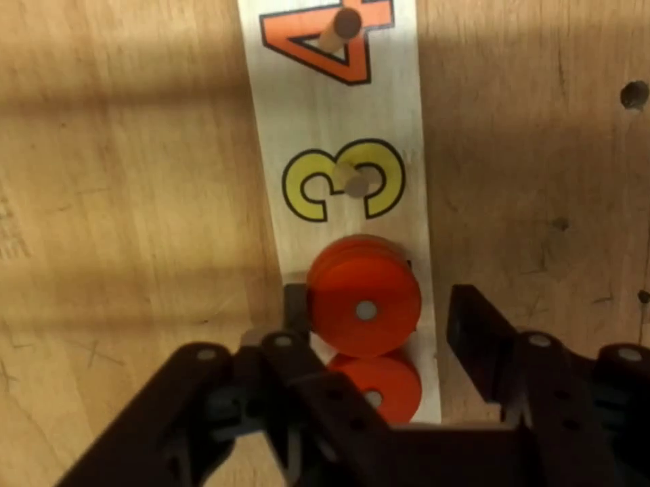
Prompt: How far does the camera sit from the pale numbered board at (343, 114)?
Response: The photo places the pale numbered board at (343, 114) at a depth of 17.2cm.

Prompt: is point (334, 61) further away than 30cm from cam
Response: Nope.

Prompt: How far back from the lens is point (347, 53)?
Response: In this image, the depth of point (347, 53) is roughly 16.6cm.

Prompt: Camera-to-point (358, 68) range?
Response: Point (358, 68) lies at roughly 16.8cm from the camera.

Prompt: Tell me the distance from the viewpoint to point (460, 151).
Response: The distance between the lens and point (460, 151) is 18.0cm.

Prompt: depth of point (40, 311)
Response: The estimated depth of point (40, 311) from the camera is 18.8cm.

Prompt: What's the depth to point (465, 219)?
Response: The camera is separated from point (465, 219) by 18.8cm.

